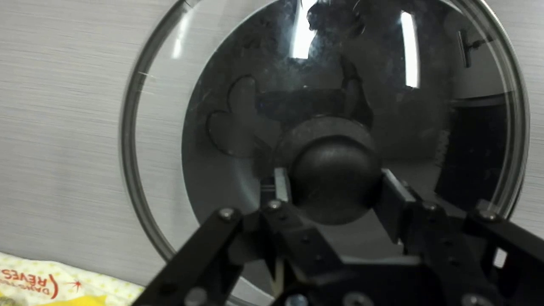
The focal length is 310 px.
distance from camera to the lid near <230, 85> (mm)? Return JSON.
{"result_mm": 192}
how far is the spot at <16, 287> from the lid near <230, 85> in real life
I need it in mm. Return JSON.
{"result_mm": 421}
I'd like the distance from the camera to the spot at <507, 227>. I need it in mm. Return JSON.
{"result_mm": 112}
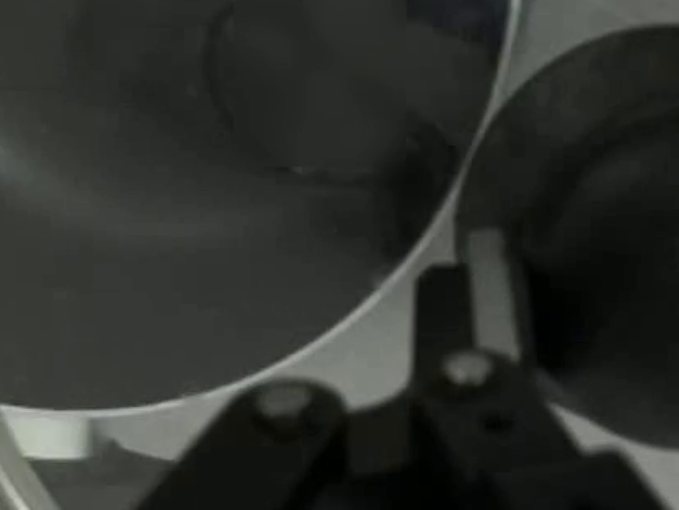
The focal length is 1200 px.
distance from camera to the spot at <74, 58> (mm)? Return JSON.
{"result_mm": 210}
how far is the spot at <146, 283> from the spot at <263, 301> in real life
I need it in mm. Return JSON.
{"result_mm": 21}
I'd like the distance from the camera to the spot at <343, 409>. I need it in mm. Return JSON.
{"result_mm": 120}
